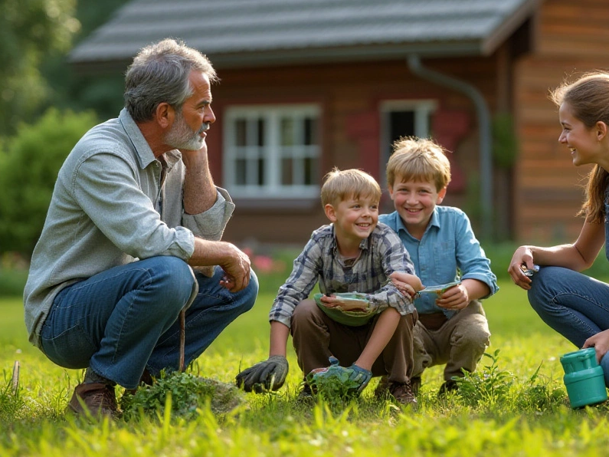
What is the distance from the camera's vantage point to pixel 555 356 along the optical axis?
17.9ft

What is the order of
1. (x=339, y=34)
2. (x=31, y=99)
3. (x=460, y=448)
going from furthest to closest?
(x=31, y=99) → (x=339, y=34) → (x=460, y=448)

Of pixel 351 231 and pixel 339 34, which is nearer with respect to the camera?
pixel 351 231

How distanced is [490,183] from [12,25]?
1216cm

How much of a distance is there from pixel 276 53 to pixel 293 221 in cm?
248

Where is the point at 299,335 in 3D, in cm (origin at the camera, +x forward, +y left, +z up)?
(441, 2, -45)

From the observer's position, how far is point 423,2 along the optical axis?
1389 cm

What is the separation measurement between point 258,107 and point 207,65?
37.5 feet

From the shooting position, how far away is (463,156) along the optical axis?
14.0 m

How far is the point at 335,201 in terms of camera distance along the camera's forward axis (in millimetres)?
4416

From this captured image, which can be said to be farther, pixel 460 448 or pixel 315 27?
pixel 315 27

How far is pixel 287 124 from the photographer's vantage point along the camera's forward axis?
15747 mm

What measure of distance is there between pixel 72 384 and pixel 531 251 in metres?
2.18

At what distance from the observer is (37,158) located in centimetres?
1469

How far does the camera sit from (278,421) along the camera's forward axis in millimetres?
3654

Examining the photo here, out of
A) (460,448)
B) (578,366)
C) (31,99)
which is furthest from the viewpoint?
(31,99)

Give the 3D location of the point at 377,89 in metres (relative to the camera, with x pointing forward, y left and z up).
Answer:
(14.58, -1.02, 1.94)

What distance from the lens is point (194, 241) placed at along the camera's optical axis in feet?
13.3

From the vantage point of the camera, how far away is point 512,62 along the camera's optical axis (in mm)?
13600

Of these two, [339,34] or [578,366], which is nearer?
[578,366]

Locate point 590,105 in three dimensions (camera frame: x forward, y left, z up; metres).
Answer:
(4.14, -1.15, 0.49)

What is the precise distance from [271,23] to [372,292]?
11.0 m

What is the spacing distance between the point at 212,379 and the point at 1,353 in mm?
2581
